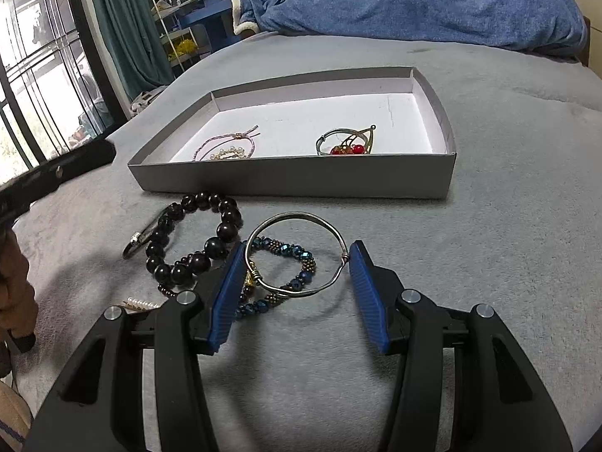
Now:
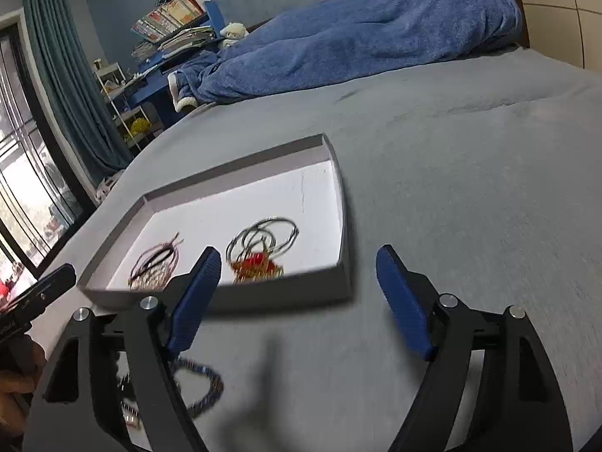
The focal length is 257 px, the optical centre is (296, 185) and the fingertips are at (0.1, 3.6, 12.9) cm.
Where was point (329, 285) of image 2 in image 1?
[432, 179]
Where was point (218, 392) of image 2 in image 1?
[309, 274]
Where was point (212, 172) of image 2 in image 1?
[292, 79]
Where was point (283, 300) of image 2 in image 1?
[384, 187]
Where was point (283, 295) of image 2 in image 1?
[385, 181]
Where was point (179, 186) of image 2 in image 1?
[253, 88]
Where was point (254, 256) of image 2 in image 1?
[354, 147]
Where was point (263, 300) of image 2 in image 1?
[365, 182]
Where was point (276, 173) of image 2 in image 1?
[358, 93]
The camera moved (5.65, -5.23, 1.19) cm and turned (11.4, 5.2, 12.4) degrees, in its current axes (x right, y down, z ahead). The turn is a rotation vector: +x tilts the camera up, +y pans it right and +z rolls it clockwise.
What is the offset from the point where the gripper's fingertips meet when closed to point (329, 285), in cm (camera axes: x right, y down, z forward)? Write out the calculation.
Match in image 1: (432, 179)
Lens distortion: too large to triangulate
Depth: about 14.0 cm
Right of the camera: about 1.9 cm
Down from the camera: about 5.8 cm
Offset = (right, down, depth) - fingertips = (1.9, 5.8, 14.0) - (0.1, 3.6, 12.9) = (1.8, 2.2, 1.1) cm
Between the fingers? no
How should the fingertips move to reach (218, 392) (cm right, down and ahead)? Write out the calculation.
Match in image 1: (309, 274)
Lens distortion: too large to triangulate
Depth: about 11.4 cm
Right of the camera: about -4.8 cm
Down from the camera: about 12.6 cm
Offset = (right, down, depth) - fingertips = (-4.8, 12.6, 11.4) - (0.1, 3.6, 12.9) = (-4.9, 9.0, -1.5) cm
Between the fingers? no
